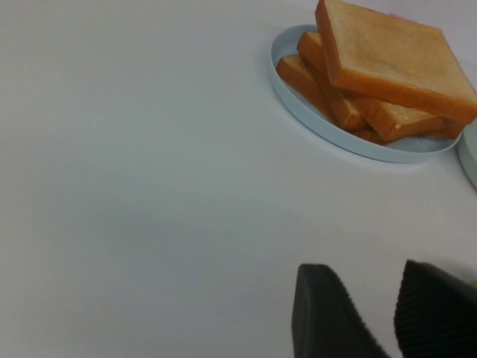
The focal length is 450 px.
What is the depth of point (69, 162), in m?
0.281
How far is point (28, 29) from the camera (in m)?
0.364
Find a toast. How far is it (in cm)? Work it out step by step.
Position in the image: (391, 60)
Endpoints: (322, 39), (468, 81)
Size in the image = sqrt((468 - 322)**2 + (81 - 39)**2) = 152 px
Real size ~ 11.9 cm
Distance from the camera = focal length * real size / size in the image = 450 * 11.9 / 152 = 35.2 cm
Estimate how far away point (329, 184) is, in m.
0.327
